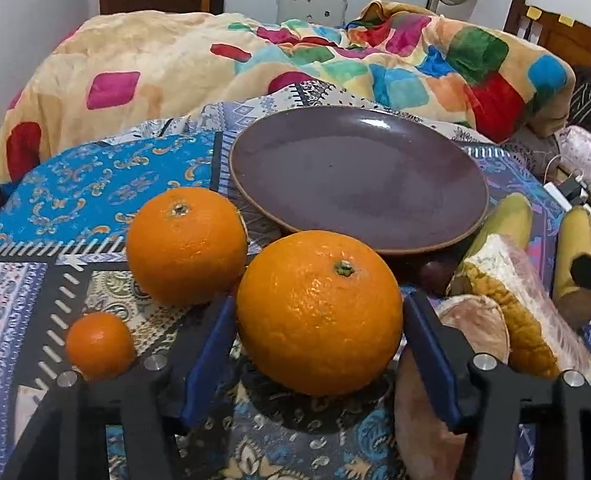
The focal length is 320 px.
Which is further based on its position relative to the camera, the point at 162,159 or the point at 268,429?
the point at 162,159

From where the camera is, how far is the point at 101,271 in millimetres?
167

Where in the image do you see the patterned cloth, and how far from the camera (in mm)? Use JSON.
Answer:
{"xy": [262, 471], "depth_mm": 102}

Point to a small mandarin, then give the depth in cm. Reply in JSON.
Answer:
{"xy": [100, 344], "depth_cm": 11.4}

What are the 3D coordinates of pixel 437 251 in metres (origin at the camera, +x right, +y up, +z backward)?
(0.082, -0.007, -0.176)

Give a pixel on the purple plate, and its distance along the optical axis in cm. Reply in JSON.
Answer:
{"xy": [268, 151], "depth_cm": 24.4}

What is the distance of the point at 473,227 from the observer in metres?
0.172

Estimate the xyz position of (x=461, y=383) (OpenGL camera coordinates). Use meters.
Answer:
(0.040, -0.036, -0.066)

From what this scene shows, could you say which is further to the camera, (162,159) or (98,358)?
(162,159)

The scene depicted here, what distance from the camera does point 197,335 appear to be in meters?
0.088

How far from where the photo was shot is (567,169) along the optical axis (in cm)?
67.6

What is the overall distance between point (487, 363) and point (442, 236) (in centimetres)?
11.9

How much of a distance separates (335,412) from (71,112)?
1.855ft

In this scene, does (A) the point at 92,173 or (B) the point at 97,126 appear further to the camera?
(B) the point at 97,126

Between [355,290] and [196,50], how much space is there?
554mm

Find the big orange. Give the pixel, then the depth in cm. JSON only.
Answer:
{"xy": [319, 312], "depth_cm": 9.6}

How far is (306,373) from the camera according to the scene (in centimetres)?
9.7

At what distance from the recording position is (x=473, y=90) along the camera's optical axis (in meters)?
0.553

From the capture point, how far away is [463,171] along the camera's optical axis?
23.0 centimetres

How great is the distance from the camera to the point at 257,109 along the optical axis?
0.408 metres
